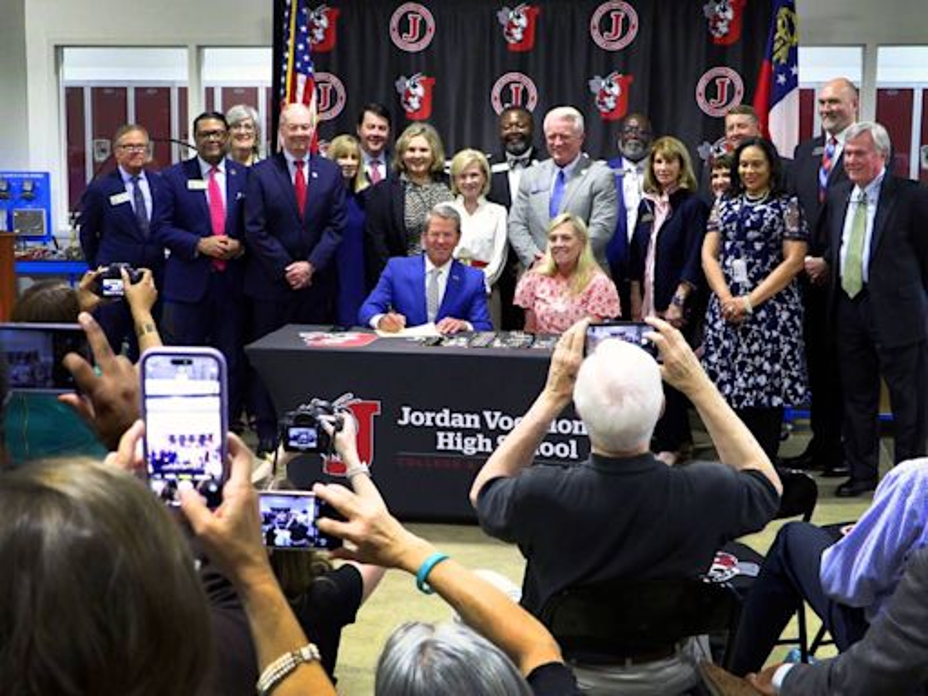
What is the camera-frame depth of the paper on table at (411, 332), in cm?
506.8
